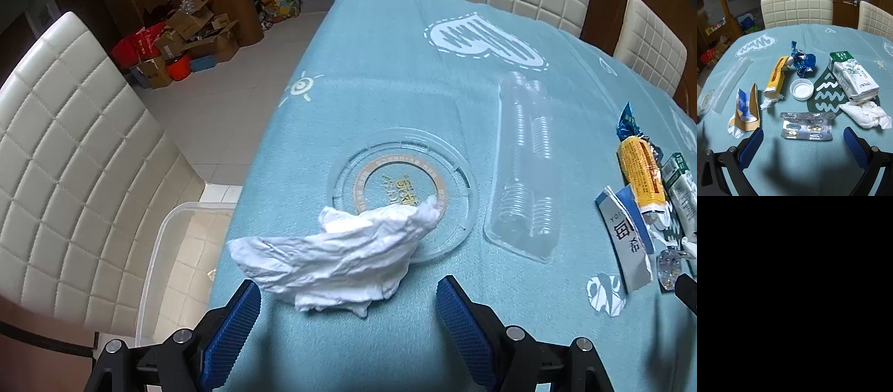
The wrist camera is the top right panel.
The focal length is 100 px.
Along the viewing direction, how far away is the green-and-white pack at (851, 76)? (Unit: cm)
13.4

Using depth, how far is the yellow wrapper at (776, 76) from the pill blister at (806, 127)? (Unit: cm)
9.3

How much is the width of the white cap at (802, 90)? (Unit: cm)
4.1

Need the pill blister at (806, 127)'s length. (Unit: cm)
7.4

I'd like to know the width of the pill blister at (806, 127). (Unit: cm)
4.0

How far is the white cap at (802, 90) from me, looking through this camera? (Unit: cm)
17.2

